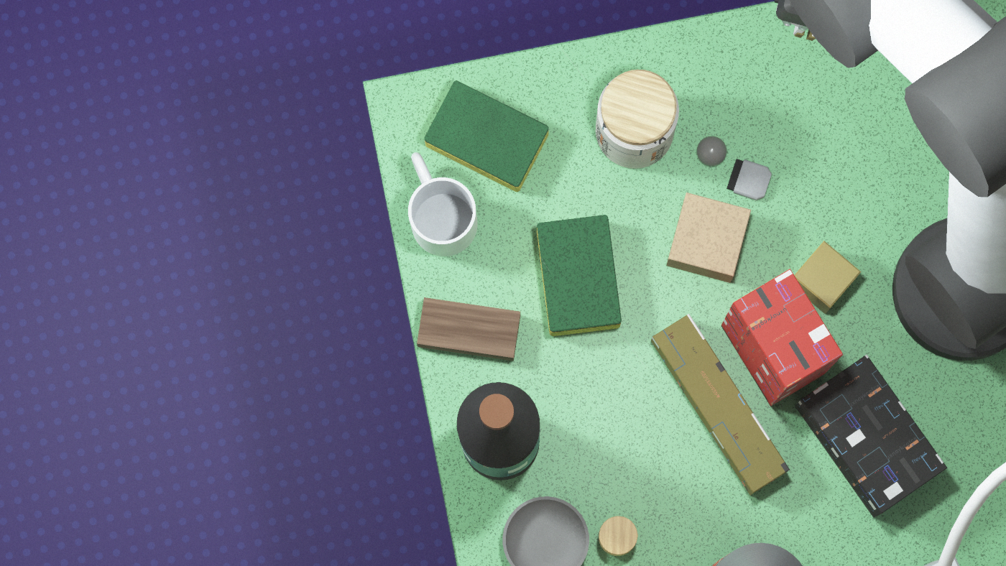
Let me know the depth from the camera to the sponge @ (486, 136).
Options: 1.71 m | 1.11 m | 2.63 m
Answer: 2.63 m
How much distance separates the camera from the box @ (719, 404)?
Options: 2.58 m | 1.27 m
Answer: 2.58 m
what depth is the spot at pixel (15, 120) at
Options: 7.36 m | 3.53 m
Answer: 3.53 m
